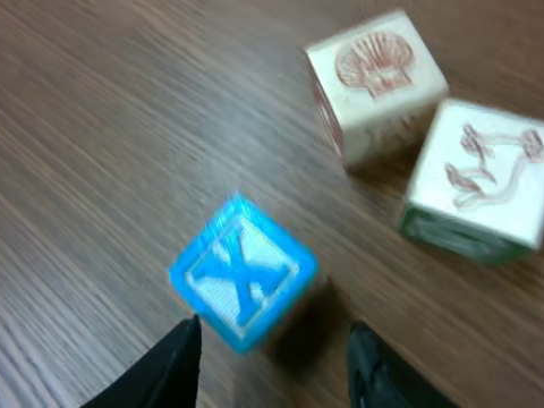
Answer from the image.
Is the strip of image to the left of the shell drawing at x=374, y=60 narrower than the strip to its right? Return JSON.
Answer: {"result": "no"}
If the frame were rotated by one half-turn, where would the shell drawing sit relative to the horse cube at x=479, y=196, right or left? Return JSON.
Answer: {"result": "right"}
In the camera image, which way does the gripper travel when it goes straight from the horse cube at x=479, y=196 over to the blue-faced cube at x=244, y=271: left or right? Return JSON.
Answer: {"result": "left"}
